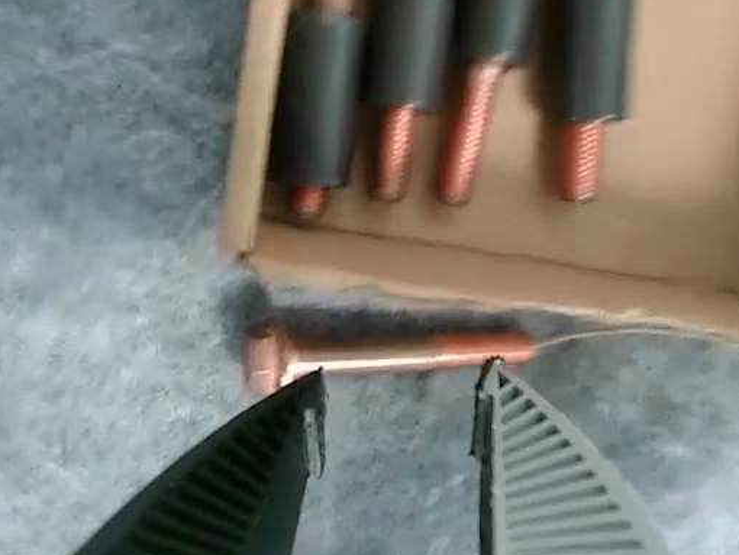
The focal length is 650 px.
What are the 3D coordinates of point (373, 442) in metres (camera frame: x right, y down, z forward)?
(0.001, 0.045, 0.178)

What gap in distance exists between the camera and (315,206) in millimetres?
156

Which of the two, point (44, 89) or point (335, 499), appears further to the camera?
point (335, 499)

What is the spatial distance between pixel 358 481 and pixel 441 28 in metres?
0.118

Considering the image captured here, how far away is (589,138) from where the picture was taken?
16.7 cm

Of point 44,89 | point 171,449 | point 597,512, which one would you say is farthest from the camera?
point 171,449

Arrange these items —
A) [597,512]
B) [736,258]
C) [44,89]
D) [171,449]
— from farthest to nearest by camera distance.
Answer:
[736,258] → [171,449] → [44,89] → [597,512]

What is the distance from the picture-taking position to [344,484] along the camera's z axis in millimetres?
178

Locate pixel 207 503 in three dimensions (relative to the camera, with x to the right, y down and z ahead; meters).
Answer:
(-0.024, 0.033, 0.095)

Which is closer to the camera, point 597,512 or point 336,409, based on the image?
point 597,512

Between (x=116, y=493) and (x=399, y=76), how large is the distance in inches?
4.84

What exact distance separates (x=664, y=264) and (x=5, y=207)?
172 millimetres

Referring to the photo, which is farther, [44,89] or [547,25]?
[547,25]

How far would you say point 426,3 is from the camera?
0.485 feet

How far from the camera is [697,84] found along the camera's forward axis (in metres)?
0.183

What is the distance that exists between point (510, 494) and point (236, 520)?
3.9cm

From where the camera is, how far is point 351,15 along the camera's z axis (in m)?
0.146

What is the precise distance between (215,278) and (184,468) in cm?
6.8

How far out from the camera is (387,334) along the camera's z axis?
174mm

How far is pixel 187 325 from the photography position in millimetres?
160

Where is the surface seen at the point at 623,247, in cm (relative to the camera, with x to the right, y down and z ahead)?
(7.1, -0.8, 18.6)

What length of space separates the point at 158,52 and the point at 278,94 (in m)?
0.030

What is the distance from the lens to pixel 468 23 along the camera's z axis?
154 millimetres
